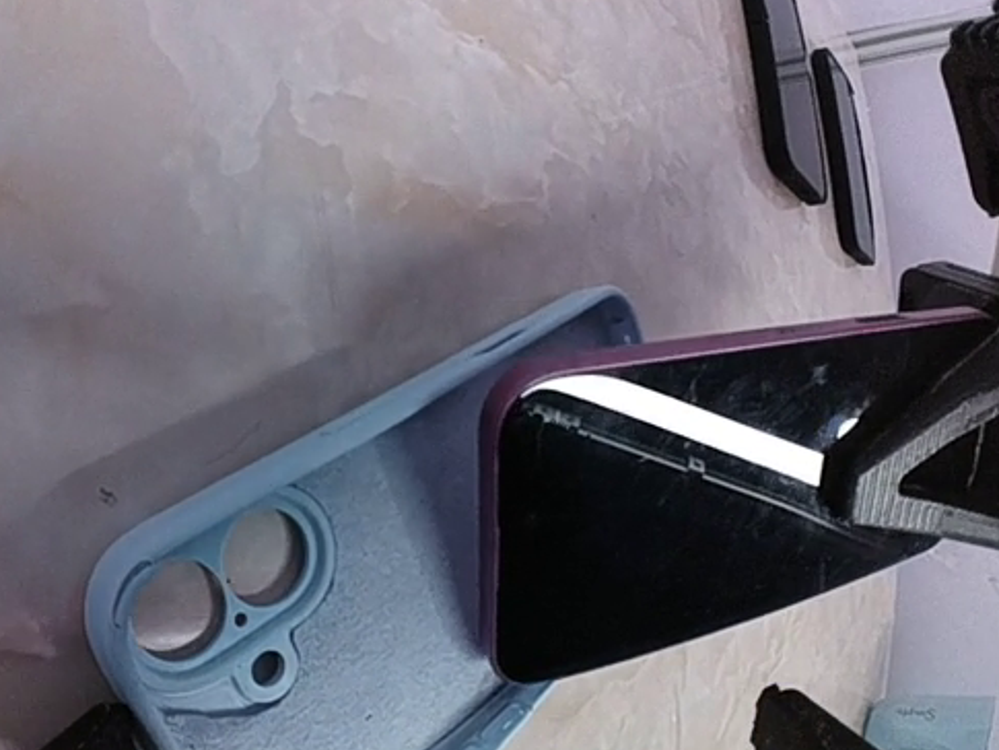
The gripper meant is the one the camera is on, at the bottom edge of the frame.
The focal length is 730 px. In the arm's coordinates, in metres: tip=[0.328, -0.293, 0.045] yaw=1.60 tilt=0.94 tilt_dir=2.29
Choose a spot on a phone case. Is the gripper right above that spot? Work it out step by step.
Phone case: pixel (332, 713)
Spot straight below the gripper: (298, 691)
Gap right in the picture ~ 0.007 m
Gap up in the picture ~ -0.006 m
Picture right, in the arm's axes = (cos(yaw), sin(yaw)) = (cos(1.60), sin(1.60)) = (-0.029, 1.000)
Picture up, in the arm's axes = (-sin(yaw), cos(yaw)) = (-1.000, -0.029)
Move = gap right * picture right + gap up * picture up = 0.007 * (-0.029, 1.000) + (-0.006) * (-1.000, -0.029) = (0.006, 0.007) m
New position = tip + move = (0.328, -0.293) + (0.006, 0.007) = (0.334, -0.286) m
Distance to move = sqrt(0.006**2 + 0.007**2) = 0.009 m
Lined up (within 0.02 m)? 0.009 < 0.02, so yes
